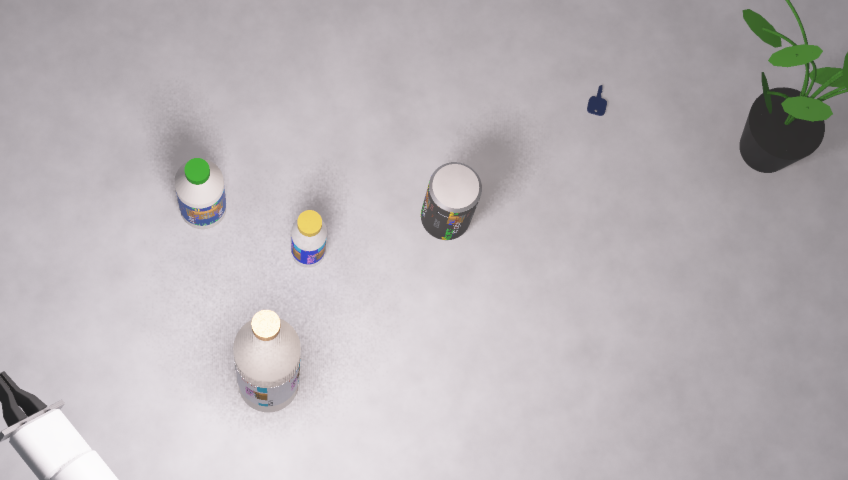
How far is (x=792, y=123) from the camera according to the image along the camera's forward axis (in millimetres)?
1902

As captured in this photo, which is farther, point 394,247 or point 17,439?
point 394,247

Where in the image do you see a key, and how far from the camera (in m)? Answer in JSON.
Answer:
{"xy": [597, 103], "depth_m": 1.982}

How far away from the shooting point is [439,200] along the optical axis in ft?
5.882

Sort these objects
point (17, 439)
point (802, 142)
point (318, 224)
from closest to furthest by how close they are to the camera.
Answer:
point (17, 439), point (318, 224), point (802, 142)

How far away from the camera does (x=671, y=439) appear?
1855mm

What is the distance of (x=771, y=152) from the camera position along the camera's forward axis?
188.7cm

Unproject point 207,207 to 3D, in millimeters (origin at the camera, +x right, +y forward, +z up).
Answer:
(-267, 1803, 40)

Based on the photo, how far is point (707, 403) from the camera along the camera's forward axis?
1.873 meters

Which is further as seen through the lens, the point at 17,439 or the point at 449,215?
the point at 449,215

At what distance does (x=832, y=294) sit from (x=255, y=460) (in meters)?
0.785

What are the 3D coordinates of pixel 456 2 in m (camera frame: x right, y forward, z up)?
(0.045, 2.011, 0.326)

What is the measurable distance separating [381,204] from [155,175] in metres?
0.295

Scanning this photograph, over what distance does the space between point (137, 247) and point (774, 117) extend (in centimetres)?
83.9

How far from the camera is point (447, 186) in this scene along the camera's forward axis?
70.84 inches

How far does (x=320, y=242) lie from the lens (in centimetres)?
179.8

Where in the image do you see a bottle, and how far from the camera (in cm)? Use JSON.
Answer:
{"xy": [267, 362], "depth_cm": 161.4}

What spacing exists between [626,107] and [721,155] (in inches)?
5.65

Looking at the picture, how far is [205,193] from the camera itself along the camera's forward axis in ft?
5.836
